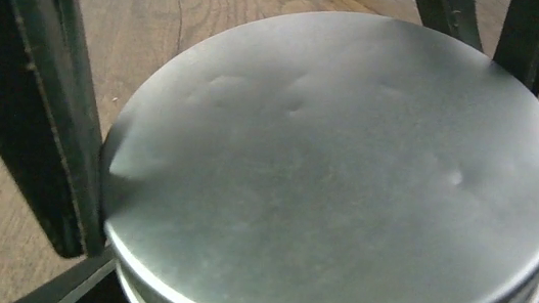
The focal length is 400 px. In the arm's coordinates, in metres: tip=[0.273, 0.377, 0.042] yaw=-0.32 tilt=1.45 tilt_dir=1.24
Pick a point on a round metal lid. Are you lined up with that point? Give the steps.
Round metal lid: pixel (323, 179)
Going straight down, the gripper lands at: (329, 247)
Offset right in the image ≈ -0.004 m
Offset up in the image ≈ -0.015 m (measured in the arm's xy plane; from this camera angle, the point appears above the landing spot)
Image right, in the arm's axes = (cos(yaw), sin(yaw)) = (cos(-0.32), sin(-0.32)) = (0.949, -0.315)
Image up, in the arm's axes = (-sin(yaw), cos(yaw)) = (0.315, 0.949)
Move = offset right · image right + offset up · image up = -0.004 · (0.949, -0.315) + (-0.015) · (0.315, 0.949) = (-0.009, -0.013) m
Goal = tip + move = (0.273, 0.377) + (-0.009, -0.013) = (0.264, 0.364) m
Distance to move = √((-0.009)² + (-0.013)²) = 0.016 m
Lined up (within 0.02 m)? 0.016 < 0.02, so yes
